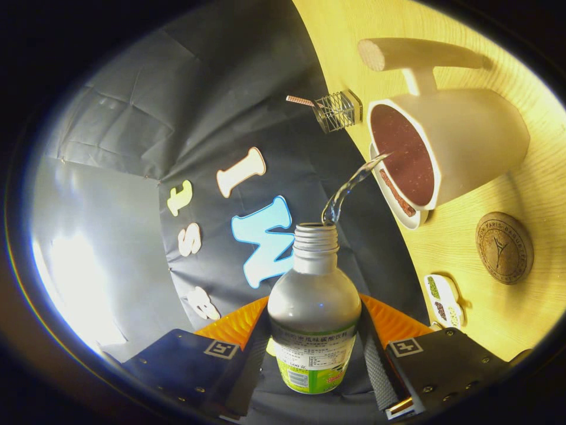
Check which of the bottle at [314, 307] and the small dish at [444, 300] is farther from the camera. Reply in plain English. Given the bottle at [314, 307] and the small dish at [444, 300], the farther one from the lens is the small dish.
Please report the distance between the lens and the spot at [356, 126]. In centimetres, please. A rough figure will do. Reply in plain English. The distance between the lens and the spot at [356, 126] is 47 centimetres.
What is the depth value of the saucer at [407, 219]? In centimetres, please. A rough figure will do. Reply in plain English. The depth of the saucer at [407, 219] is 35 centimetres.
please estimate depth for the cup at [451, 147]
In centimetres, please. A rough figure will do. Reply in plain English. The estimated depth of the cup at [451, 147] from the camera is 6 centimetres.
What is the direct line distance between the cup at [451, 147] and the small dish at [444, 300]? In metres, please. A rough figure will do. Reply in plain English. As the crow flies, the cup at [451, 147] to the small dish at [444, 300] is 0.41 metres.
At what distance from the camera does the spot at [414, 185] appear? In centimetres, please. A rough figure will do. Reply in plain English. The spot at [414, 185] has a depth from the camera of 12 centimetres.
